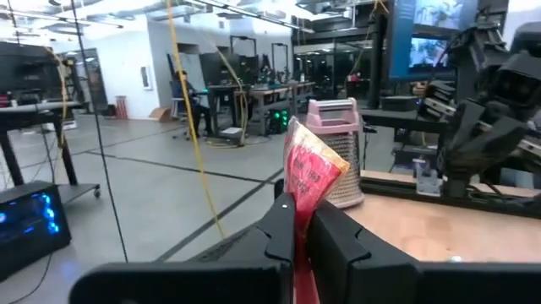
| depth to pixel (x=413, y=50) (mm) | 1050 |
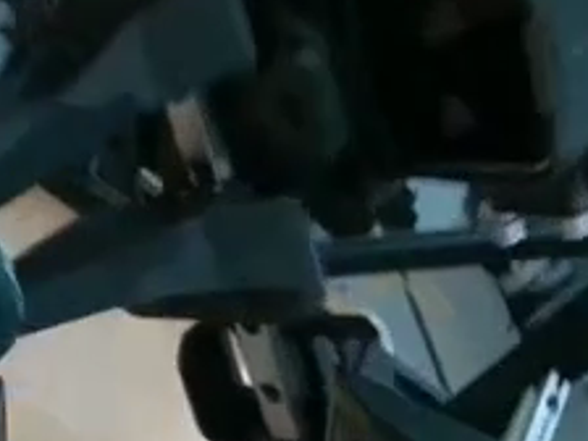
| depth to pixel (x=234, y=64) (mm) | 168 |
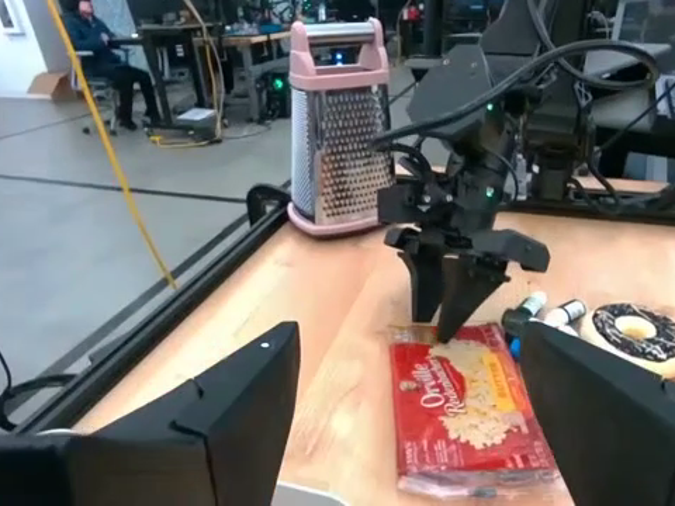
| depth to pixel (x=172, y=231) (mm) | 2630 |
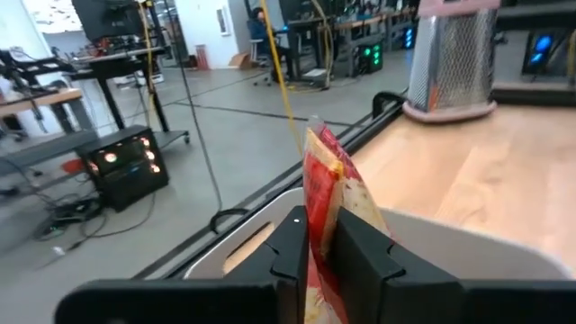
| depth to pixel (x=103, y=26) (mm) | 2218 |
